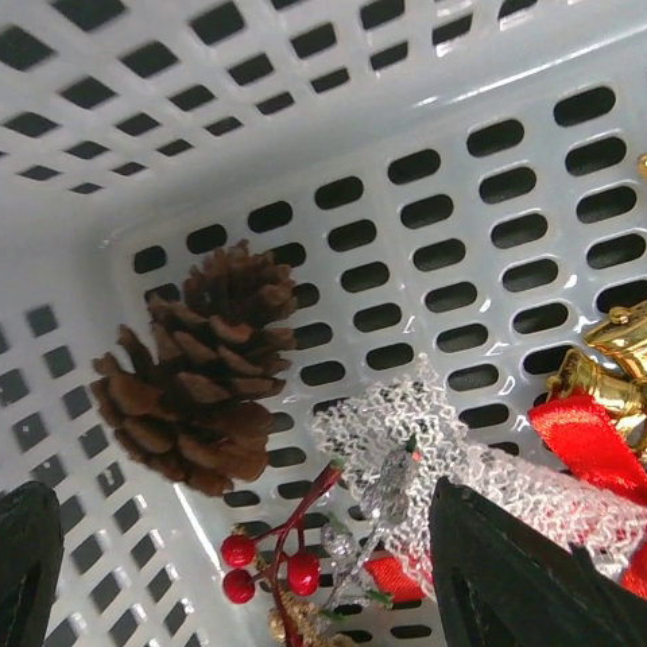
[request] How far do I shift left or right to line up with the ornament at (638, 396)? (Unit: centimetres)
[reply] right 7.9
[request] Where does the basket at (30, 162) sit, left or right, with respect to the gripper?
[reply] left
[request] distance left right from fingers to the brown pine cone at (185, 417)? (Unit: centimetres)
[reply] left 1.2
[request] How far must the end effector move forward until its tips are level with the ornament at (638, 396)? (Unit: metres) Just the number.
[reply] 0.019
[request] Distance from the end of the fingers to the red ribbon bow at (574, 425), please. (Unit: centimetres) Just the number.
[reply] 6.9
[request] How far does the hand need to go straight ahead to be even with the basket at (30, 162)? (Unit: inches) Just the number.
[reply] 0.7
